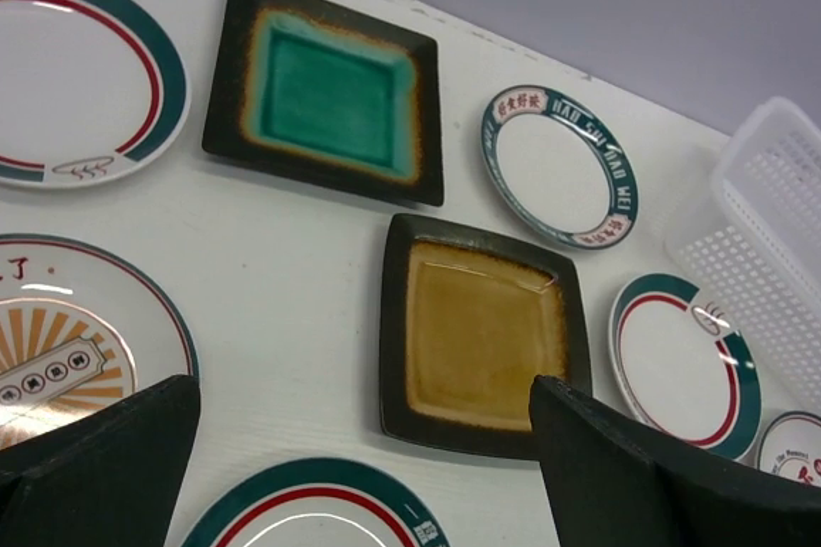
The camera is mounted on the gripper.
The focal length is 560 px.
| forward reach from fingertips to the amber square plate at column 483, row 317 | 22.6 centimetres |
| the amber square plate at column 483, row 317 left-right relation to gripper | right |
